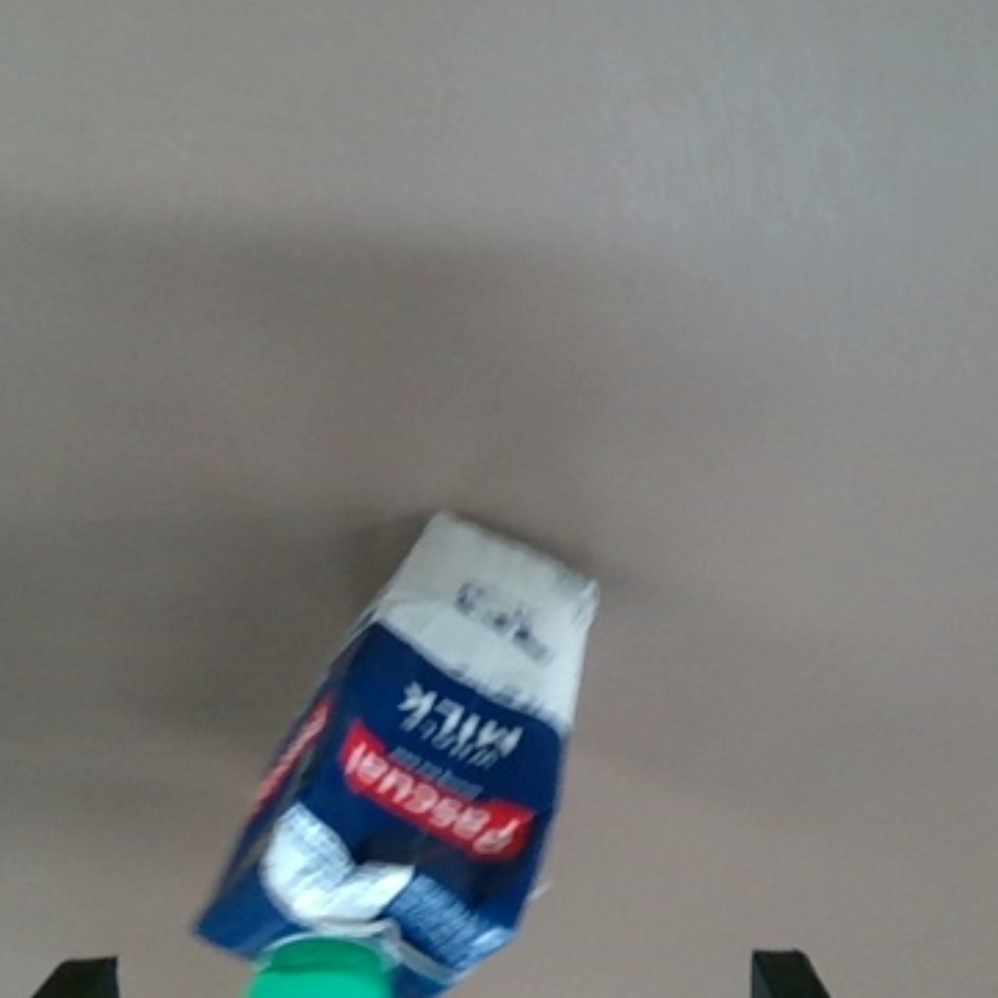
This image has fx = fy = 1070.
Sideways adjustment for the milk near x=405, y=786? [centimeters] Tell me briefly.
Approximately 1.5 centimetres to the left.
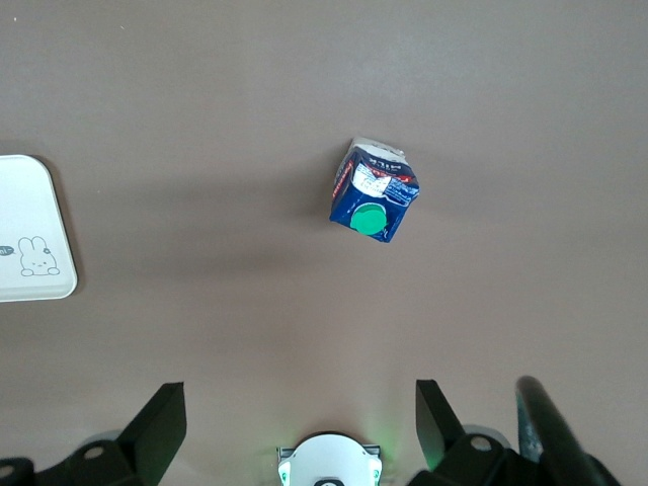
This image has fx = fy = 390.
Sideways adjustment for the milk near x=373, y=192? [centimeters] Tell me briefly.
Approximately 5.6 centimetres to the right.
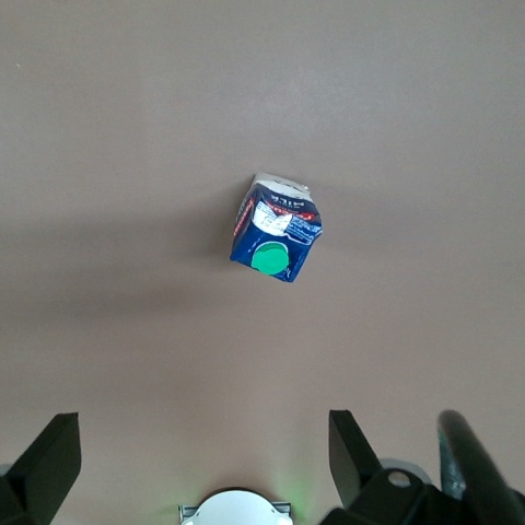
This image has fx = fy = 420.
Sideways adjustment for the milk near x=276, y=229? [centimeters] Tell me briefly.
Approximately 5.2 centimetres to the right.
